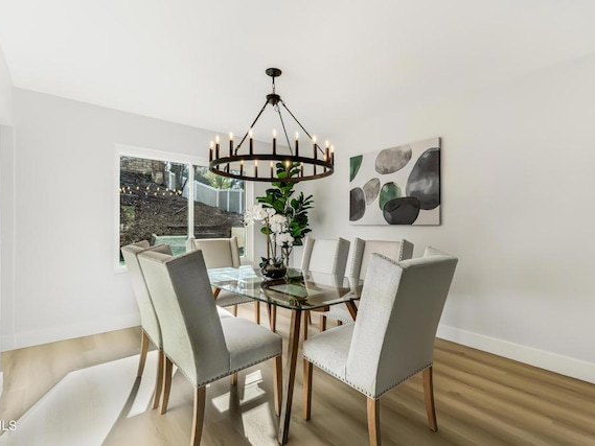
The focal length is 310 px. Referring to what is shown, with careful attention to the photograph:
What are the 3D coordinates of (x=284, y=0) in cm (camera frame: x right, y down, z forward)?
(-7, -129, 179)

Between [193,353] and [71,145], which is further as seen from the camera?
[71,145]

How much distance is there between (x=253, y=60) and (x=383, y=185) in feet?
6.54

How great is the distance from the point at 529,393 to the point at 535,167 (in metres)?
1.75

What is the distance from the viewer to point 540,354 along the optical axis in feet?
8.17

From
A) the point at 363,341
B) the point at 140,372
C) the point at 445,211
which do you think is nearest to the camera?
the point at 363,341

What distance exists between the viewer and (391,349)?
4.56 ft

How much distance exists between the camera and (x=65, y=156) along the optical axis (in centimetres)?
322

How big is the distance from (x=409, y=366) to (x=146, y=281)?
1487 millimetres

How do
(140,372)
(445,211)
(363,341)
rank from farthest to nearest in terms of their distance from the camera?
(445,211)
(140,372)
(363,341)

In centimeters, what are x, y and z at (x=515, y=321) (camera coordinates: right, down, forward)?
(191, 86, 265)

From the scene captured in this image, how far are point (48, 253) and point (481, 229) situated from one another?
13.8 feet

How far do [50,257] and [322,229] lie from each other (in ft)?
10.4

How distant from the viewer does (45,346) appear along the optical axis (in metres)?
3.00

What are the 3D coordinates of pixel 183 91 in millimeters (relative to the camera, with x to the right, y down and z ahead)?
(-1095, -1271, 3009)

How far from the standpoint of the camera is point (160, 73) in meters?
2.66

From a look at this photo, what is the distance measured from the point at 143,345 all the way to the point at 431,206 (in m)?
2.89

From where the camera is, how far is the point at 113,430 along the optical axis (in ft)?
5.74

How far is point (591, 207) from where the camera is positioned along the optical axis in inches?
89.1

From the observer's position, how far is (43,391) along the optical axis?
218cm

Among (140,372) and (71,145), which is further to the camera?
(71,145)

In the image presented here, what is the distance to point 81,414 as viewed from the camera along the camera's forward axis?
1905mm

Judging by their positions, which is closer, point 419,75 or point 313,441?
point 313,441
